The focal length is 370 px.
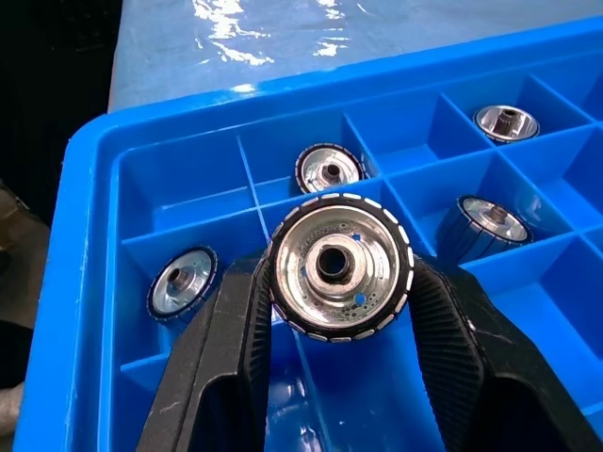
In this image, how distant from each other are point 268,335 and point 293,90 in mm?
112

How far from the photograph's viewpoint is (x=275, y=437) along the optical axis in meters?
0.12

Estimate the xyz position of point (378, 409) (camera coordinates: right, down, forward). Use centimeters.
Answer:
(2.9, 6.1, 12.4)

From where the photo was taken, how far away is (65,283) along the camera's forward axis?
109mm

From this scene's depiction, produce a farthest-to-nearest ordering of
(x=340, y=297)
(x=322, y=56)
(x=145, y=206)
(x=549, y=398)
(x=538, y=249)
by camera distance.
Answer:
(x=322, y=56) > (x=145, y=206) > (x=538, y=249) > (x=340, y=297) > (x=549, y=398)

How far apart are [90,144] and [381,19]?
12.12 inches

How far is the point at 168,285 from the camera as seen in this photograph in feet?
0.44

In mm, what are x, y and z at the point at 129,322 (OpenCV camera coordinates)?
(-54, 31, 121)

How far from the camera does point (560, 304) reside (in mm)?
149

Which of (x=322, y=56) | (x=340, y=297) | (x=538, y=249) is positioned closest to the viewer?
(x=340, y=297)

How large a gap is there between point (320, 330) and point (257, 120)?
0.10 meters

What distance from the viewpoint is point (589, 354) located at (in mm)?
140

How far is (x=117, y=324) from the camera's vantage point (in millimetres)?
113

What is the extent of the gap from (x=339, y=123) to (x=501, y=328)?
12.8 cm

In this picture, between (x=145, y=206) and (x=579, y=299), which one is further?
(x=145, y=206)

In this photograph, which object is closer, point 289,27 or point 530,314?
point 530,314

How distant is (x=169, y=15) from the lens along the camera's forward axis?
37.4 cm

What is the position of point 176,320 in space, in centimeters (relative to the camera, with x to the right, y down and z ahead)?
(-4.0, 3.2, 12.8)

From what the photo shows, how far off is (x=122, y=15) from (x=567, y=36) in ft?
1.28

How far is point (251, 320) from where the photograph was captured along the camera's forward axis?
2.79 inches

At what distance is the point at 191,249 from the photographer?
14.3cm
